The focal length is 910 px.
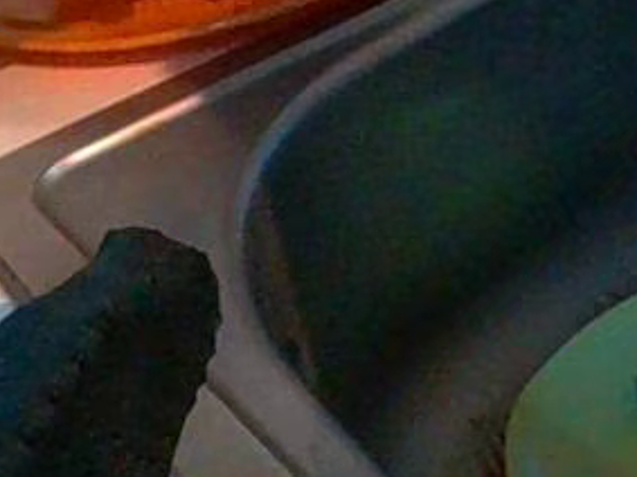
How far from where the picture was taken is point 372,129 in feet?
1.082

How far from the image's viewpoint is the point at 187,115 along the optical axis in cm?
30.7

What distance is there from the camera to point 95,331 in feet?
0.256

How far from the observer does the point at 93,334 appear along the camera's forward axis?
78mm

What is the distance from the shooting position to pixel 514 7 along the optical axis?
14.01 inches

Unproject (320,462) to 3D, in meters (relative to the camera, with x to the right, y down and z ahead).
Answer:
(0.001, 0.046, 0.190)

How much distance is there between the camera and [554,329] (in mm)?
403

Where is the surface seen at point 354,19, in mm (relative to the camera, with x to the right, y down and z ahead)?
(14, -82, 337)

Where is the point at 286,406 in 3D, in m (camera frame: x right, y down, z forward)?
(-0.006, 0.037, 0.205)

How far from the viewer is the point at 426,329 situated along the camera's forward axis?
0.382 metres

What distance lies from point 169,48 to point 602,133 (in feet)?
0.655

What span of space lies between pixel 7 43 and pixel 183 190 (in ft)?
0.375

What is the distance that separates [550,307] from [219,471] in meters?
0.251

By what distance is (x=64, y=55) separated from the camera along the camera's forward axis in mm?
358

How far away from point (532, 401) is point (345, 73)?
159 mm

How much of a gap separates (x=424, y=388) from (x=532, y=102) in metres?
0.130

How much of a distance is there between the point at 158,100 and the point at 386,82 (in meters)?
0.080

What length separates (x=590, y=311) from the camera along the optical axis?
409mm
